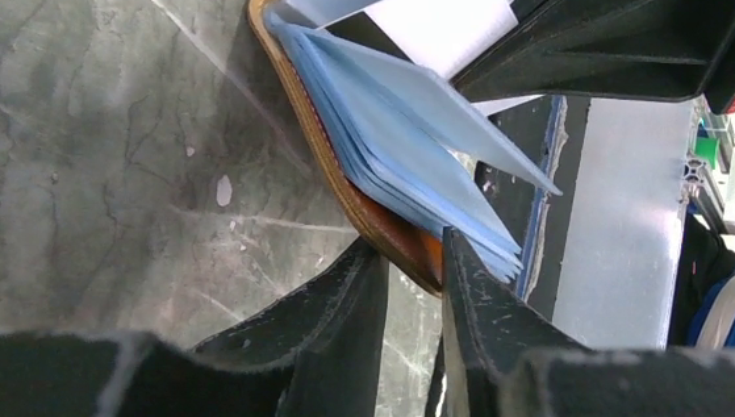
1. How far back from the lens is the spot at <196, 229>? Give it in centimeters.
16.0
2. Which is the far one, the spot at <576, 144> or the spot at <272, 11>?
spot at <576, 144>
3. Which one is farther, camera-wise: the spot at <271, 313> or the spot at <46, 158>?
spot at <46, 158>
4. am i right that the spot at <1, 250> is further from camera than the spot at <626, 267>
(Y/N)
N
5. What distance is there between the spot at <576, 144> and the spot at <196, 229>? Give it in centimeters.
27.0
